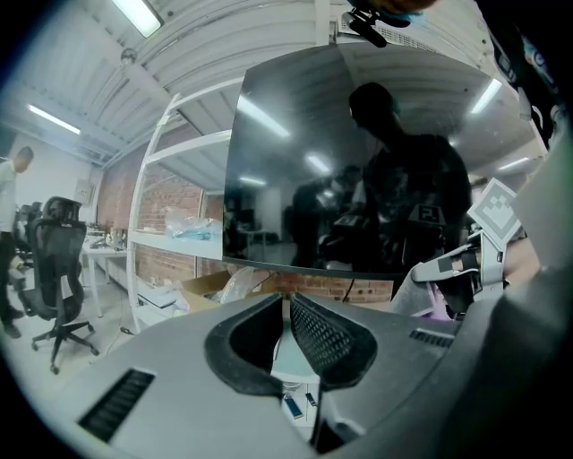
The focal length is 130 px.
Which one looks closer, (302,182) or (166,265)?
(302,182)

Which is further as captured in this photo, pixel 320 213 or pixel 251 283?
pixel 251 283

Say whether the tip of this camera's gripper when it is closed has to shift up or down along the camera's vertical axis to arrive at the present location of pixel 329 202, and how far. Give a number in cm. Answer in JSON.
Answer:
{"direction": "up", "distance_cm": 10.2}

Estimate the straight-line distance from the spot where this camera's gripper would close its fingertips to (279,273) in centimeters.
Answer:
105.9

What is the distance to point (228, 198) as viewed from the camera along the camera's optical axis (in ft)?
1.14

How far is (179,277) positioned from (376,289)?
1.99m

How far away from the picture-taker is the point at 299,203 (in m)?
0.28

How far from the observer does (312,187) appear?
0.27m

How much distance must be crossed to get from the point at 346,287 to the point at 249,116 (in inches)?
48.53

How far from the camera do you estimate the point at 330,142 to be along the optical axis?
25.4 centimetres

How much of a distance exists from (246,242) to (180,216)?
1.208 feet

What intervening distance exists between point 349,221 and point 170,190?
1.90m

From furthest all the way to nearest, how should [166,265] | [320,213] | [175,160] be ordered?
1. [166,265]
2. [175,160]
3. [320,213]

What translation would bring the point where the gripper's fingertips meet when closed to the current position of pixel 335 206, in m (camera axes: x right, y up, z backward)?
(0.086, 0.092, -0.142)

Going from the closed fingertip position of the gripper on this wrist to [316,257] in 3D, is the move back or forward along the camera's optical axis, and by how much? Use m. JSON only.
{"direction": "forward", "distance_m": 0.151}

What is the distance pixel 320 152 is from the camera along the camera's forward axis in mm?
261

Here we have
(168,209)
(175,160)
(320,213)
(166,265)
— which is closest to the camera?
(320,213)

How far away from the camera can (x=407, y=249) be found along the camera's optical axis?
0.650ft

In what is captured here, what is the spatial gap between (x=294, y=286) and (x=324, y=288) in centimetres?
25.3

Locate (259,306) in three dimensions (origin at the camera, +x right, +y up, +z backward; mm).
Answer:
(-19, -55, -84)

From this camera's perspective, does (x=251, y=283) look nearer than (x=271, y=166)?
No

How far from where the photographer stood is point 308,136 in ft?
0.89

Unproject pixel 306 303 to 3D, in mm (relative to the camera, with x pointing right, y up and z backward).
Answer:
(14, -55, -89)

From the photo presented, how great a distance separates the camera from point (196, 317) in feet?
0.20

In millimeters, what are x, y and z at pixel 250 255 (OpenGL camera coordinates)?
(-88, -68, -318)

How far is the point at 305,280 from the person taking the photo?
3.513 ft

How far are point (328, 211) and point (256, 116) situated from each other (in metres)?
0.33
